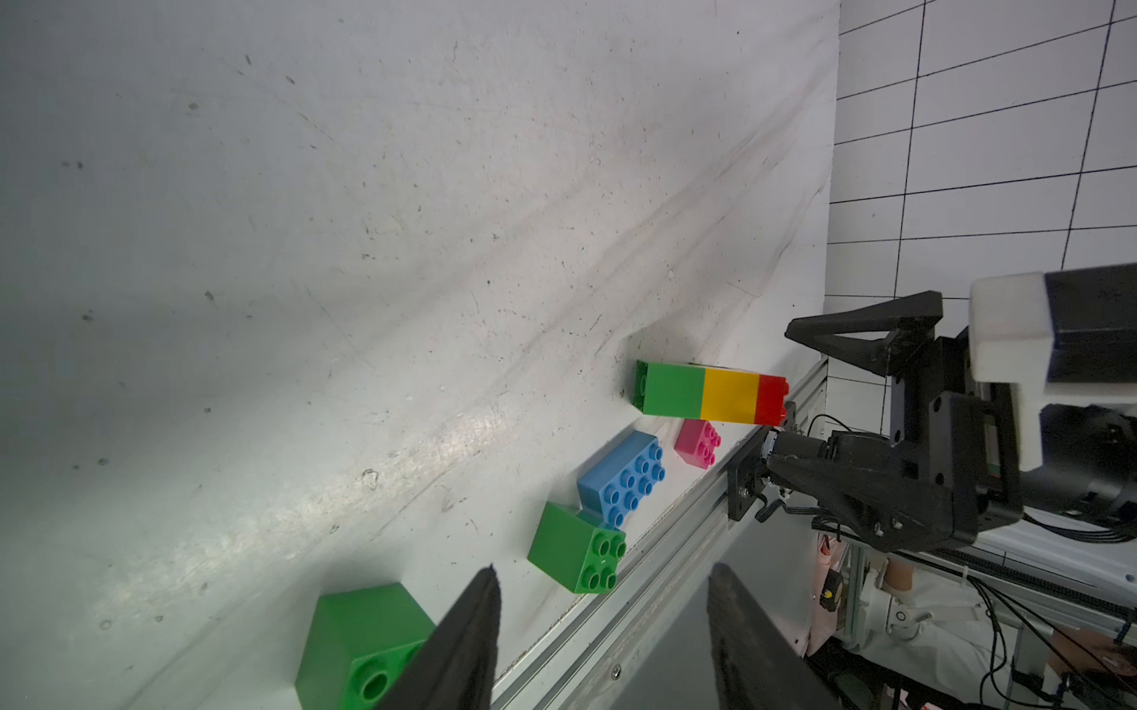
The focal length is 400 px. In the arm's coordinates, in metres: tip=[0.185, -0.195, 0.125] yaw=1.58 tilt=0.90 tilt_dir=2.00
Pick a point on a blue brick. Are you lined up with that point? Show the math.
Blue brick: pixel (617, 481)
Where the gripper would land if it went straight down: (588, 583)
Offset right in the image ~ 0.129 m
Offset up in the image ~ -0.046 m, after correcting for the viewing angle (in raw pixels, the point is above the landing spot)
Image right, in the arm's axes = (cos(yaw), sin(yaw)) = (cos(1.58), sin(1.58)) = (-0.009, 1.000)
Image up, in the arm's axes = (-sin(yaw), cos(yaw)) = (-1.000, -0.009)
Move = offset right * image right + offset up * image up = 0.129 * (-0.009, 1.000) + (-0.046) * (-1.000, -0.009) = (0.045, 0.129) m
Target = tip + move = (0.185, -0.195) + (0.045, 0.129) = (0.230, -0.066) m
Length of the move = sqrt(0.045**2 + 0.129**2) = 0.137 m
Lined up (within 0.02 m)? 0.137 >= 0.02, so no
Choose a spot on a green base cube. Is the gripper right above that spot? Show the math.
Green base cube: pixel (369, 632)
Where the gripper would land if it went straight down: (588, 583)
Offset right in the image ~ -0.021 m
Offset up in the image ~ -0.047 m
Image right, in the arm's axes = (cos(yaw), sin(yaw)) = (cos(1.58), sin(1.58)) = (-0.009, 1.000)
Image up, in the arm's axes = (-sin(yaw), cos(yaw)) = (-1.000, -0.009)
Move = offset right * image right + offset up * image up = -0.021 * (-0.009, 1.000) + (-0.047) * (-1.000, -0.009) = (0.047, -0.021) m
Target = tip + move = (0.185, -0.195) + (0.047, -0.021) = (0.232, -0.216) m
Length of the move = sqrt(0.047**2 + (-0.021)**2) = 0.051 m
Lined up (within 0.02 m)? 0.051 >= 0.02, so no
